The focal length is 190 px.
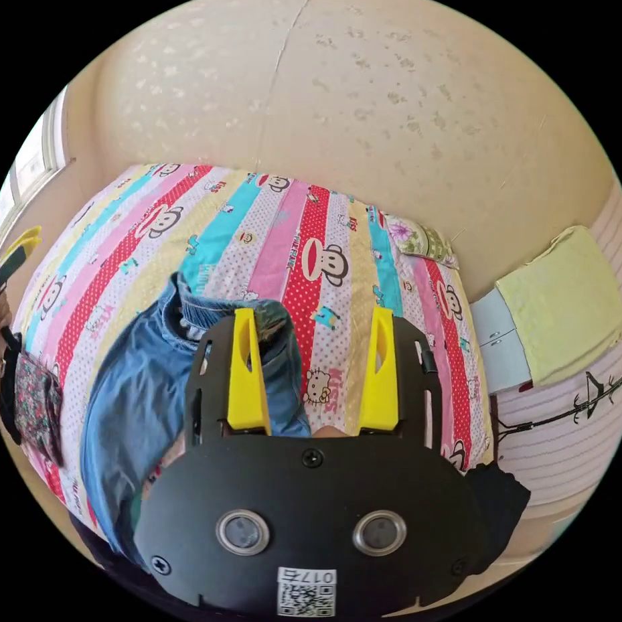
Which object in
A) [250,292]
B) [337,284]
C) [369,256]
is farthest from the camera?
[369,256]

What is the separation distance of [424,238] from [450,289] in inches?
11.09

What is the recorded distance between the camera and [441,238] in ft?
2.835

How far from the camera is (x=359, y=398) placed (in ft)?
1.410

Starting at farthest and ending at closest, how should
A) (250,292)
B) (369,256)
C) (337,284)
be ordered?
(369,256), (337,284), (250,292)

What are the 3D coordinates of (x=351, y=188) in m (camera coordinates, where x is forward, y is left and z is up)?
(0.842, -0.210, 0.634)

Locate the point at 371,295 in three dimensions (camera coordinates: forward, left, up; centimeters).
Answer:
(61.1, -20.5, 5.2)

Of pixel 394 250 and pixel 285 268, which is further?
pixel 394 250

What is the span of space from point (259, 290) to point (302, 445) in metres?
0.487

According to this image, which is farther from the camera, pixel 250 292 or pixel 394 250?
pixel 394 250

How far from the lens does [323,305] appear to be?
0.535m

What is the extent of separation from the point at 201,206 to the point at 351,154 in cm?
69.5

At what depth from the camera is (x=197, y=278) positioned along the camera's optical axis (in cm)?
45.5

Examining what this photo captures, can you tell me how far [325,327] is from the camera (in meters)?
0.500

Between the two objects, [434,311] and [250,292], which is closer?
[250,292]

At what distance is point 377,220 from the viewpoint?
852 mm

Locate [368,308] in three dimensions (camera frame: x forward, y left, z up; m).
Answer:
(0.577, -0.182, 0.007)

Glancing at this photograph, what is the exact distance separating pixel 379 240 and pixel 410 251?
0.162 meters

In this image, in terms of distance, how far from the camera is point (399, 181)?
75.1cm

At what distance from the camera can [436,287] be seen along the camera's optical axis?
2.449 feet

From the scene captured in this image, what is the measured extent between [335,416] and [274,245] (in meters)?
0.535

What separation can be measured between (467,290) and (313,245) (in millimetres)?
1534

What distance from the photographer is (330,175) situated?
31.26 inches
